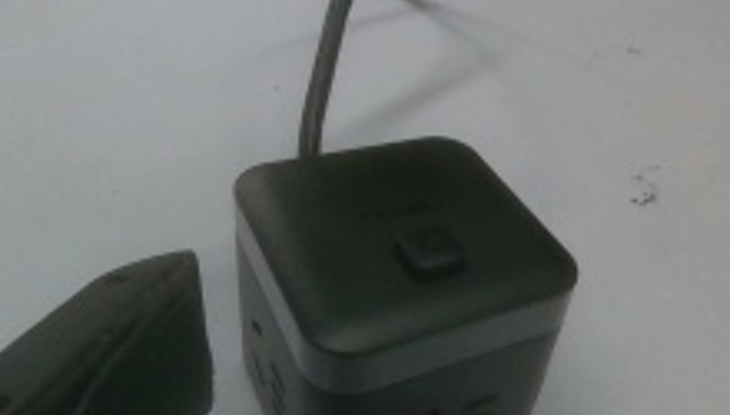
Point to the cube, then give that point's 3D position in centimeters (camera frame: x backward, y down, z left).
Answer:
[403,317], at (-13.1, 2.0, -0.7)

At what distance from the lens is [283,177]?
0.526 feet

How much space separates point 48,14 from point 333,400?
0.884 ft

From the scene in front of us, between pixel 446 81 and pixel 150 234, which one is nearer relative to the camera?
pixel 150 234

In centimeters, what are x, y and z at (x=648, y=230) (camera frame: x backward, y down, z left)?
(-25.0, 0.8, -10.2)

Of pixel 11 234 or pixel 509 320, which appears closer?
pixel 509 320

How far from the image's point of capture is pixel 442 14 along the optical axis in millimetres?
375

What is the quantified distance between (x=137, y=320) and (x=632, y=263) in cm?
19.9

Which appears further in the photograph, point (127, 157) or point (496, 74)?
point (496, 74)

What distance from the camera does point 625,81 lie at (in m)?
0.336

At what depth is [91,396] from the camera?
0.206 feet

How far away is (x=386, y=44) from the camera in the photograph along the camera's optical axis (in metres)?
0.344

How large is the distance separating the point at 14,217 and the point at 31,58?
100 mm

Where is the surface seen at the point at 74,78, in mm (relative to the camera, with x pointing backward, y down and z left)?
(-299, -50, 112)

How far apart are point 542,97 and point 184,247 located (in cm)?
17.2

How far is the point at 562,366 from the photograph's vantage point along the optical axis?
0.652 ft

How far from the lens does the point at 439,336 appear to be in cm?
13.1

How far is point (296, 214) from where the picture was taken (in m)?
0.151
